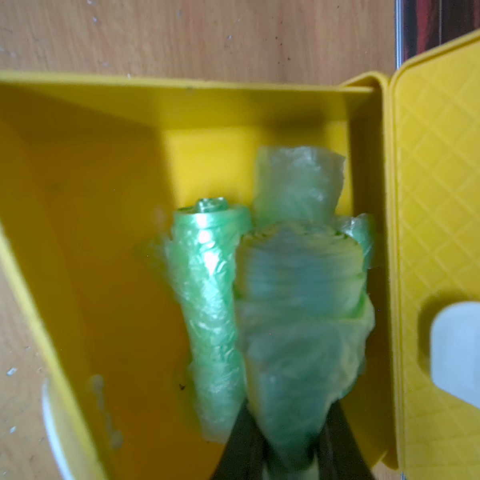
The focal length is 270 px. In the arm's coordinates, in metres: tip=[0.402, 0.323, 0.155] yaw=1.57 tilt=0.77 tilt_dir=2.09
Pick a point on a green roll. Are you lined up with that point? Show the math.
Green roll: pixel (209, 227)
Where the gripper would land, going straight down: (237, 354)
Error right in the picture ≈ -0.011 m
Error up in the picture ≈ 0.053 m
Picture right, in the arm's axes = (cos(yaw), sin(yaw)) = (cos(1.57), sin(1.57)) = (0.001, 1.000)
Picture up, in the arm's axes = (-sin(yaw), cos(yaw)) = (-1.000, 0.001)
Move = error right · picture right + error up · picture up = -0.011 · (0.001, 1.000) + 0.053 · (-1.000, 0.001) = (-0.053, -0.011) m
Target = tip + move = (0.402, 0.323) + (-0.053, -0.011) = (0.349, 0.312) m
Distance to move = √((-0.053)² + (-0.011)²) = 0.054 m
Lined up (within 0.02 m)? 0.054 ≥ 0.02, so no
